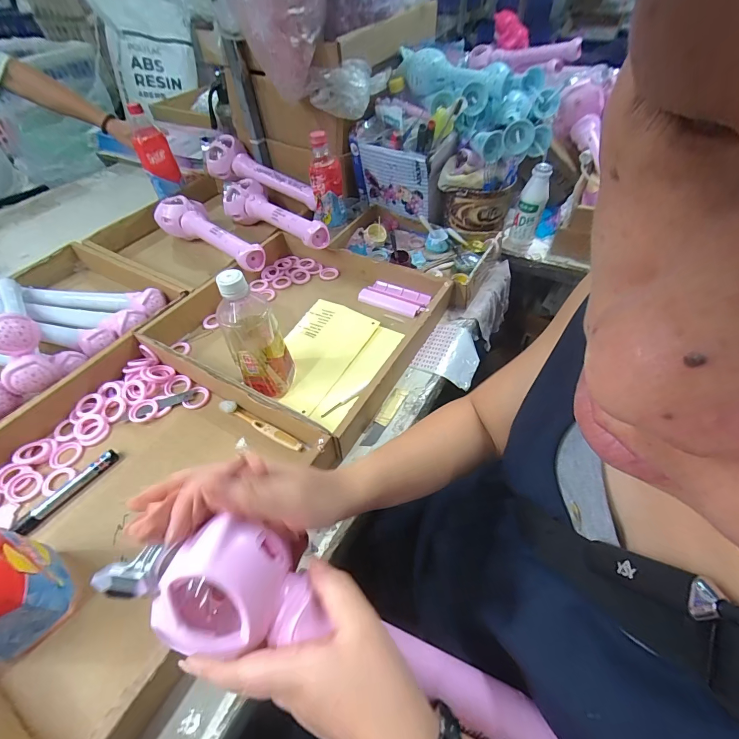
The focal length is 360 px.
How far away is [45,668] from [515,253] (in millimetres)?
897

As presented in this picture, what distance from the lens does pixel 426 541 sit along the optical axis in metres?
0.46

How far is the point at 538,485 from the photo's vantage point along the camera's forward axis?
0.929 feet

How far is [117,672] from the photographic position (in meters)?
0.32

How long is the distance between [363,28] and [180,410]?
0.75m

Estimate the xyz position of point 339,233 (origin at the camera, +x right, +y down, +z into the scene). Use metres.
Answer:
(-0.060, -0.276, 0.738)

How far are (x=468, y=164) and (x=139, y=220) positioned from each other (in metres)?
0.69

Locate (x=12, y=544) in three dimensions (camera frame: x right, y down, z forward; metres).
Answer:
(-0.322, 0.157, 0.327)

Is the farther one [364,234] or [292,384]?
[364,234]

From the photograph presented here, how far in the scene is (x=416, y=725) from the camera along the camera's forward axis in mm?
191

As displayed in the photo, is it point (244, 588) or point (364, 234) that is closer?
point (244, 588)

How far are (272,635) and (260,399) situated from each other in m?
0.28

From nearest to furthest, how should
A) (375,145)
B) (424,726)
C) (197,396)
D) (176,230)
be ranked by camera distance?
1. (424,726)
2. (197,396)
3. (375,145)
4. (176,230)

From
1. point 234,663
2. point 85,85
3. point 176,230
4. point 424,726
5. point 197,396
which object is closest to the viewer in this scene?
point 424,726

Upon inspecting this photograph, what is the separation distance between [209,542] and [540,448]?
0.24 metres

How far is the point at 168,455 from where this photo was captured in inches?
18.44

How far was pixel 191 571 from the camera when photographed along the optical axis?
211mm

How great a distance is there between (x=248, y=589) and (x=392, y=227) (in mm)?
742

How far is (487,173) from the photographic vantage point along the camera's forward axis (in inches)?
25.63

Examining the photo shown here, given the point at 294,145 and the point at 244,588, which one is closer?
the point at 244,588

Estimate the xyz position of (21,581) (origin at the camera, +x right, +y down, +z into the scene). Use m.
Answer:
(-0.297, 0.181, 0.309)

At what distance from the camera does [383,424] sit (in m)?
0.49

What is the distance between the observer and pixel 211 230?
68.5 cm
